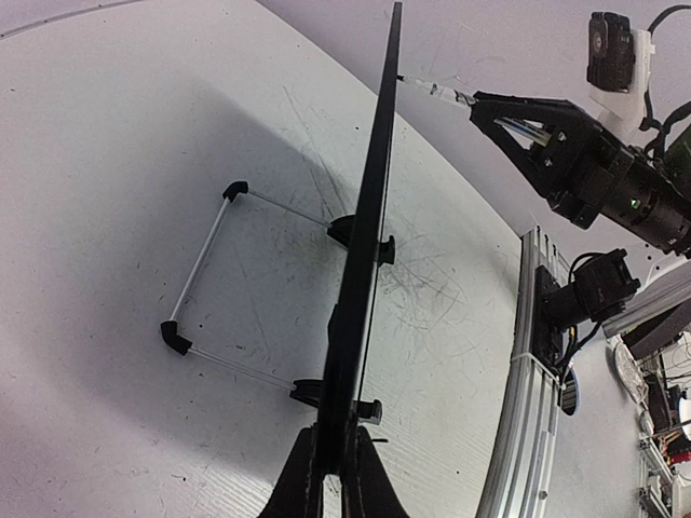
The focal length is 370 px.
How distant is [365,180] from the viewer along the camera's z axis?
0.291 feet

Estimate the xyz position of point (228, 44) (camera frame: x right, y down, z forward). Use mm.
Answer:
(-148, -285, 435)

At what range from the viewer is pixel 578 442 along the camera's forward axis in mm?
412

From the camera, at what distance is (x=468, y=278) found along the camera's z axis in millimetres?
454

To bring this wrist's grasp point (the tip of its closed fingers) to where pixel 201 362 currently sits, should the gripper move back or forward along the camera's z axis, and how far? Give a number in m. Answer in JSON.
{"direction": "forward", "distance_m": 0.138}

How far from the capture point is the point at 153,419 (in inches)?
7.66

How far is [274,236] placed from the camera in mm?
320

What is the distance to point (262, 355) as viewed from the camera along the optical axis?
25.9 cm

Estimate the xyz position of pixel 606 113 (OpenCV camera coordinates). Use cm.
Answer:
(19.0, -9.8, 19.8)

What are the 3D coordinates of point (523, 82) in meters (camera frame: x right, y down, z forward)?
(0.298, -0.271, 0.492)

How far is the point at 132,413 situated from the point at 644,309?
2.511 feet

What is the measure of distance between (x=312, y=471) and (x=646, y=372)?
1.055 meters

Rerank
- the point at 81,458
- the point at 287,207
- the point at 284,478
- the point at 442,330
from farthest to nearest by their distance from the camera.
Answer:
1. the point at 442,330
2. the point at 287,207
3. the point at 81,458
4. the point at 284,478

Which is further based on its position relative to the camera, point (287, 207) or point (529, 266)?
point (529, 266)

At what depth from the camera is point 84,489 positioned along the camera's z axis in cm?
14.8

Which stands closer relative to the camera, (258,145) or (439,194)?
(258,145)

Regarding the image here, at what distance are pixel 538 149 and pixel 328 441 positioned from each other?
241mm

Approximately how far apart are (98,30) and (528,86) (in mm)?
619

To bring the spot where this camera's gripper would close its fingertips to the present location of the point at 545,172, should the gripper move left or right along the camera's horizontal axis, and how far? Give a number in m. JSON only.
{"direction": "right", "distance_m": 0.146}

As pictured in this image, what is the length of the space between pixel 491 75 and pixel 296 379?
0.533 m

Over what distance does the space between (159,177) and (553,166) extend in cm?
30.7

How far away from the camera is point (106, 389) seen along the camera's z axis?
18.7 centimetres

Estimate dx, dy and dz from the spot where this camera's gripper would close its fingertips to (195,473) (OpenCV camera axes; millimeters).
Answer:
(-88, 87, 97)

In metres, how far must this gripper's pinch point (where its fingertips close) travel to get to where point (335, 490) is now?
0.177

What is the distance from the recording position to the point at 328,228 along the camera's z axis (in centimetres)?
36.1

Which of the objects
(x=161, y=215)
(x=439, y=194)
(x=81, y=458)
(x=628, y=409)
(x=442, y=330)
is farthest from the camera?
(x=628, y=409)
